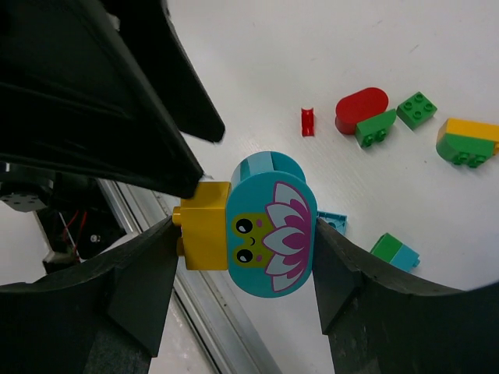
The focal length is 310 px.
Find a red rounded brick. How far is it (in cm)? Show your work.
Location: (360, 109)
Endpoints: (336, 125), (382, 90)
Size in the image = √((382 − 336)² + (125 − 90)²) = 58 px
Real size ≈ 6.7 cm
Depth = focal length × real size / size in the image = 310 × 6.7 / 58 = 35.8 cm
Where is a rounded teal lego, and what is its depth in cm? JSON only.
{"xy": [273, 234], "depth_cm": 12.9}
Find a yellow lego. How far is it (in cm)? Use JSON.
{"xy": [204, 226], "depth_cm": 12.9}
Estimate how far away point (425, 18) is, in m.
0.415
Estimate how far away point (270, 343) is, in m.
0.345
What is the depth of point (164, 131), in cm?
10.9
